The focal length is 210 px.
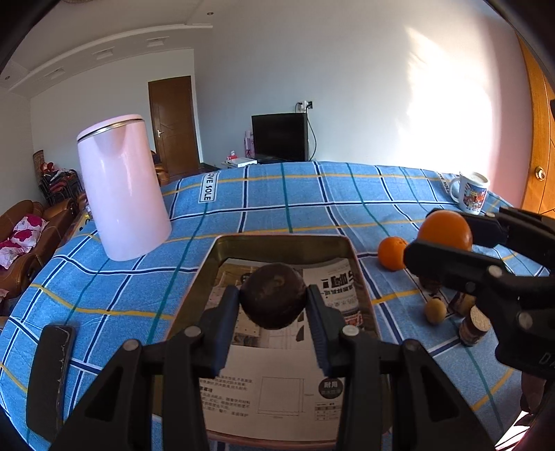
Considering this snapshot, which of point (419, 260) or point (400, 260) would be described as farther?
point (400, 260)

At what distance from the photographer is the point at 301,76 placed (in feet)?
4.69

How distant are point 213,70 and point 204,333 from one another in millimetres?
3778

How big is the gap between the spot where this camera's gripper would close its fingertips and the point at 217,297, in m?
0.11

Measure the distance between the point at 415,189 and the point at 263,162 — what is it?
176.8 centimetres

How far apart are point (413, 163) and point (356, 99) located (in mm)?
593

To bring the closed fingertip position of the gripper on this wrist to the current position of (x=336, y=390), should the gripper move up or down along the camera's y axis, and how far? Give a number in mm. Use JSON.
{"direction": "down", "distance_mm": 80}

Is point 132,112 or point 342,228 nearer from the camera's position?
point 342,228

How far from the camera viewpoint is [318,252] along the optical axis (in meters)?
0.24

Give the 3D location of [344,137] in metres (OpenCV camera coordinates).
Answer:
(0.546, -0.745, 1.397)

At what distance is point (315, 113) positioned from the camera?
1.51 meters

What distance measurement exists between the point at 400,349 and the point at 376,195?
40.8 cm

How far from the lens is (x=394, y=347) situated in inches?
2.64

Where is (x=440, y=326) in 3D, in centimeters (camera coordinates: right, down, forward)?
(17.3, 9.2, 15.2)

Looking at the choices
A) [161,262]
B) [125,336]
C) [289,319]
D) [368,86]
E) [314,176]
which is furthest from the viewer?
[368,86]

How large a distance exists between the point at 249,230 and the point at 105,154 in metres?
0.25

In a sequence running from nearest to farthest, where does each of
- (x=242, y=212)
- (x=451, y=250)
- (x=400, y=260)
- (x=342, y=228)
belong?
(x=451, y=250), (x=400, y=260), (x=342, y=228), (x=242, y=212)

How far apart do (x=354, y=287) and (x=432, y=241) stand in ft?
0.41

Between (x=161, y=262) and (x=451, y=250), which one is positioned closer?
(x=451, y=250)

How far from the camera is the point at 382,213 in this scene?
14.40 inches

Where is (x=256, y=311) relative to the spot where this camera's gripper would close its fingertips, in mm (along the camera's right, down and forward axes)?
(-8, 4, -24)

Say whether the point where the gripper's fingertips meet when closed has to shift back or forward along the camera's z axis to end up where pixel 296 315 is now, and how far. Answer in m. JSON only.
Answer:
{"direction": "back", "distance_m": 0.022}

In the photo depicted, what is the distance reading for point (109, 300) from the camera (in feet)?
0.67

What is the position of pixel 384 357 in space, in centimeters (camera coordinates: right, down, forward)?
(4.3, 4.6, 6.3)

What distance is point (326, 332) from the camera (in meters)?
0.08

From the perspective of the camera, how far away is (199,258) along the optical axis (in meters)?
0.27

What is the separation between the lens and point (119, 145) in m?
0.21
